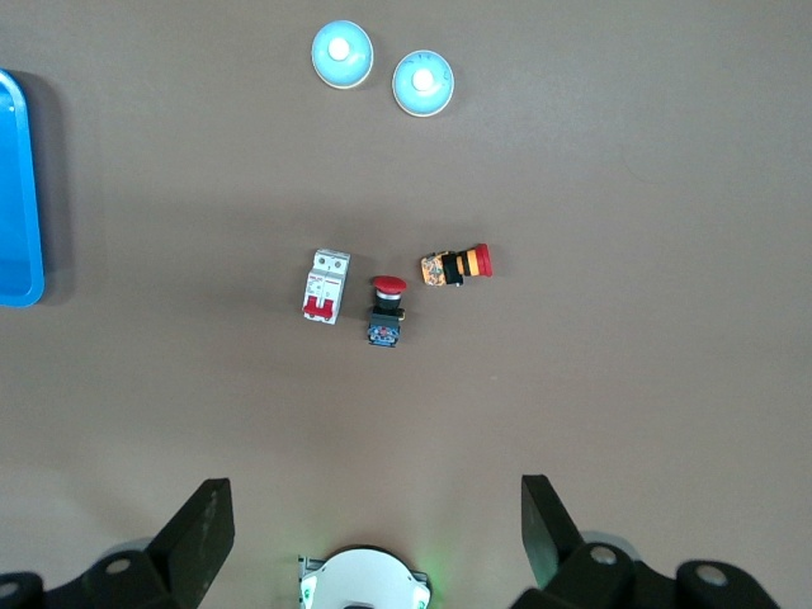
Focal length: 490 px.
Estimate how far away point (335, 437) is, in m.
0.649
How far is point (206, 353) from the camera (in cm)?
61.8
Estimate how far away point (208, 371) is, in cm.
62.5
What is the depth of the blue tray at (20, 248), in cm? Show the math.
Real span ≈ 23.9 cm
Edge pixels: (22, 91), (22, 306)
Apparent span = 306 − 91 = 215 px
Distance = focal length × real span ÷ apparent span = 490 × 23.9 ÷ 215 = 54.5 cm
